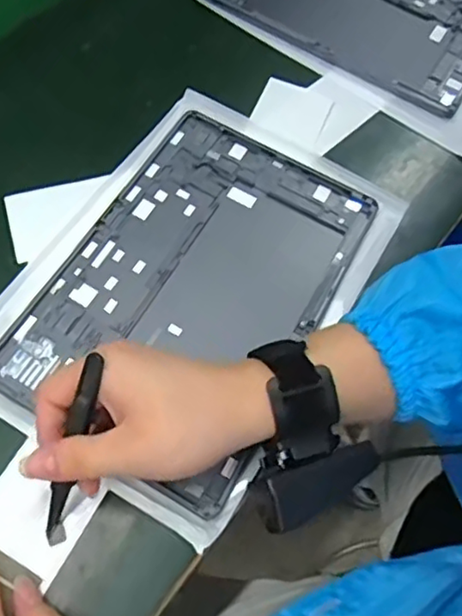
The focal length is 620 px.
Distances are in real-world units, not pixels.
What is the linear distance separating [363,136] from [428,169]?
0.058 meters

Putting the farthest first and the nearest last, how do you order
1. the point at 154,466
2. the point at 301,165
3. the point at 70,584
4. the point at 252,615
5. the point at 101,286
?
1. the point at 252,615
2. the point at 301,165
3. the point at 101,286
4. the point at 70,584
5. the point at 154,466

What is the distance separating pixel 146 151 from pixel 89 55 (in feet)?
0.335

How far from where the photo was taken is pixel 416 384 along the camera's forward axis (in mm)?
345

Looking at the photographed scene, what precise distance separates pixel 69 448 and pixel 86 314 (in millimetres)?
115

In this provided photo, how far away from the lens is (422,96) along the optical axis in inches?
20.50

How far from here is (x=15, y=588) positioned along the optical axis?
330 millimetres

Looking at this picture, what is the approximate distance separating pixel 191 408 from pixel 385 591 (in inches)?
8.18

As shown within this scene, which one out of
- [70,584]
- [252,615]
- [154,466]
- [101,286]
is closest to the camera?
[154,466]

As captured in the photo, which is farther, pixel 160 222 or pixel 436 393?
pixel 160 222

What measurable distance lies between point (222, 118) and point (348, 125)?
0.108 m

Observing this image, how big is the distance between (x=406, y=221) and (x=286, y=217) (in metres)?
0.088

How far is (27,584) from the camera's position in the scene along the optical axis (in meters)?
0.335

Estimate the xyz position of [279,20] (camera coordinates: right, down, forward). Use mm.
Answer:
(44, -263, 546)

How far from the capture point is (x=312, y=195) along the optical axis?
0.464 m

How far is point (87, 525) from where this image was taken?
35.0cm

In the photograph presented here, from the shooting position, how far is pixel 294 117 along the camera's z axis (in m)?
0.505

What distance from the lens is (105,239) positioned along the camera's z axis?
427 millimetres

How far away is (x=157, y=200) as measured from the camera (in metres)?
0.448

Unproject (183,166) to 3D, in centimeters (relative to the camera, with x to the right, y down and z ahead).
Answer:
(-3.6, -10.8, 46.2)

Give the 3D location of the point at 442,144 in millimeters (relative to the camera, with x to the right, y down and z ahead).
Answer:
(174, -135, 503)

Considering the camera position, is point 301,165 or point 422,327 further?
point 301,165

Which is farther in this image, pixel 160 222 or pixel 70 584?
pixel 160 222
